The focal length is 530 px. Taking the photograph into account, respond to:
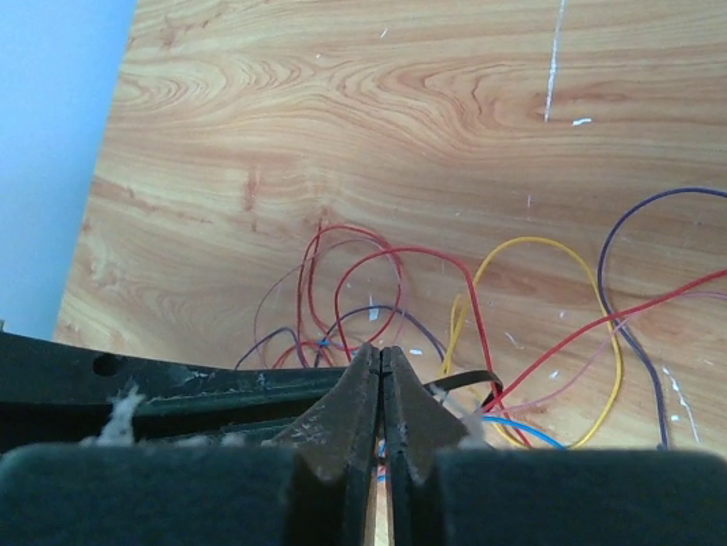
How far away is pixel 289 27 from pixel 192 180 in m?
0.162

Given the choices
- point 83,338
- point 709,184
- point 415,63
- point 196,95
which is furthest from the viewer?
point 83,338

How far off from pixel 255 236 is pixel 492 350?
8.84 inches

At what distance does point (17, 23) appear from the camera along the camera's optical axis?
2.006 ft

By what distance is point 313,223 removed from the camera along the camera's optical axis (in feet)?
1.254

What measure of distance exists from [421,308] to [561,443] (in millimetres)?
107

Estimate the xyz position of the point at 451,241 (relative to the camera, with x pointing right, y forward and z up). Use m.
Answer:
(0.051, 0.304, 0.018)

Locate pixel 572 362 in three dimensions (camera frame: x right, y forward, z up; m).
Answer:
(0.100, 0.248, -0.043)

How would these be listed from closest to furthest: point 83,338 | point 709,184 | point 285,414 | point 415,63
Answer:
point 285,414
point 709,184
point 415,63
point 83,338

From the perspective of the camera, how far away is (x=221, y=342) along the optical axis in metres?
0.430

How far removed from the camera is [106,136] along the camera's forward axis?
64.3 centimetres

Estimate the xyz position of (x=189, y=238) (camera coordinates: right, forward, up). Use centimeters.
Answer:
(-15.6, 48.6, 3.0)

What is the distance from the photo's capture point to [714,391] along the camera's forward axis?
0.684ft

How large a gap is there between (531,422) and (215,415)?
0.542 ft

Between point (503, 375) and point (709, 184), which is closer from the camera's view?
point (709, 184)

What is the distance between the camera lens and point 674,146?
0.234 meters

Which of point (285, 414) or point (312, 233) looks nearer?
point (285, 414)

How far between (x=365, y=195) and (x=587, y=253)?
15.3 cm

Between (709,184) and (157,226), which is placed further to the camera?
(157,226)

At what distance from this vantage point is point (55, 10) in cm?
63.3

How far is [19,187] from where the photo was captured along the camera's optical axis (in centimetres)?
64.6

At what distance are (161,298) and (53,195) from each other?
0.287 metres

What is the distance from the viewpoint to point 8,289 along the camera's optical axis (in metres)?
0.663
